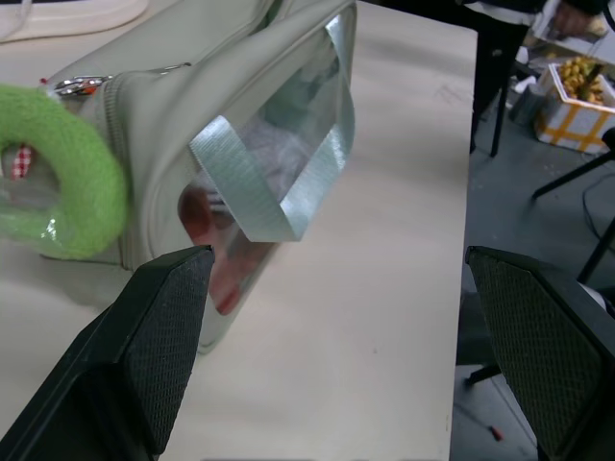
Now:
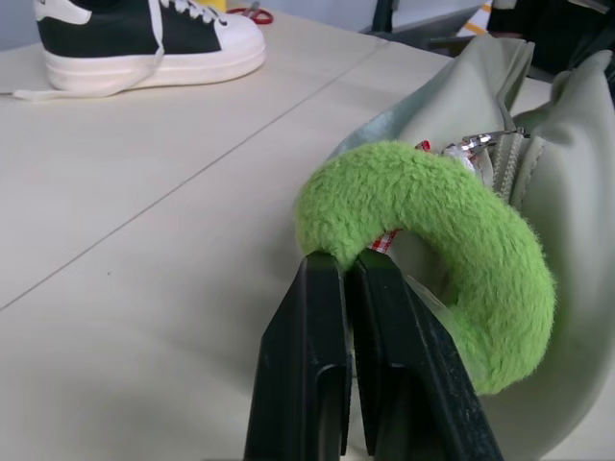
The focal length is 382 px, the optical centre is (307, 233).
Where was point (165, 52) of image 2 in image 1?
[33, 1]
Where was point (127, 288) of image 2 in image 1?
hidden
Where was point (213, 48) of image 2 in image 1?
out of view
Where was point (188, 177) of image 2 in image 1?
hidden
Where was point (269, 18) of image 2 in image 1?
out of view
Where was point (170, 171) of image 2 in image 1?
hidden
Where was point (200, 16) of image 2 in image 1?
out of view
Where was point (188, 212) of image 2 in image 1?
hidden
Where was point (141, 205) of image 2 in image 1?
hidden
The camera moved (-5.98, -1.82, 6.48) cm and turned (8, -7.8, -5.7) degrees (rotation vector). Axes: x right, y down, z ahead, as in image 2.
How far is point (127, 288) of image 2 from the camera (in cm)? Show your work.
Match in image 1: hidden, so can't triangulate
Depth by eye ≈ 23.6 cm
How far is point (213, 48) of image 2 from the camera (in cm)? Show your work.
Match in image 1: out of view, so can't triangulate
Depth by eye ≈ 45.4 cm
